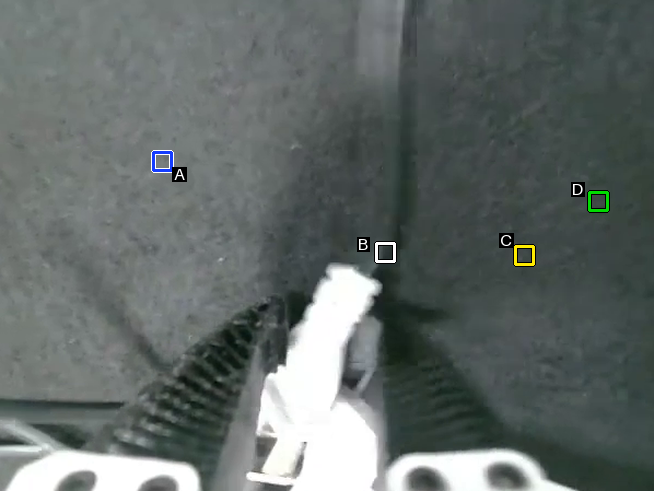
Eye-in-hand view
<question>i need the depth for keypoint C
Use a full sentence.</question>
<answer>Keypoint C has a depth from the camera of 0.107 metres.</answer>
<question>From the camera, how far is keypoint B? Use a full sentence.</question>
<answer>The depth of keypoint B is 0.111 metres.</answer>
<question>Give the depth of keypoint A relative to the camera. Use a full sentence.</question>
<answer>Keypoint A appears at a camera distance of 0.109 metres.</answer>
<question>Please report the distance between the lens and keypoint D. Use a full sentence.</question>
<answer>As far as I can tell, keypoint D is 0.101 metres from the camera.</answer>
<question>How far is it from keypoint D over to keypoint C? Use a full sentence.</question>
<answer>Keypoint D and keypoint C are 0.018 metres apart.</answer>
